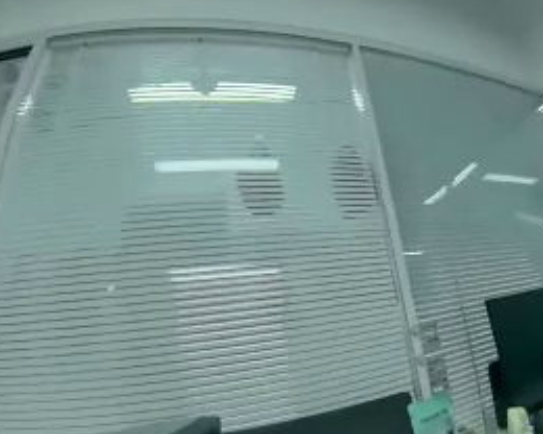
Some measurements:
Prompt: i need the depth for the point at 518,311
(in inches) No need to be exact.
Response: 31

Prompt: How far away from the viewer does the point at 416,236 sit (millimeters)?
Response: 1043

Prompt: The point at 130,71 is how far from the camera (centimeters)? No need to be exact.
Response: 126

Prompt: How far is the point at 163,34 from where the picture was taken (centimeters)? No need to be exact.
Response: 134

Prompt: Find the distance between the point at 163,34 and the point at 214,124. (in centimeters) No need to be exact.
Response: 54

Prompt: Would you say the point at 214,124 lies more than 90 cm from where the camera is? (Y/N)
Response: Y

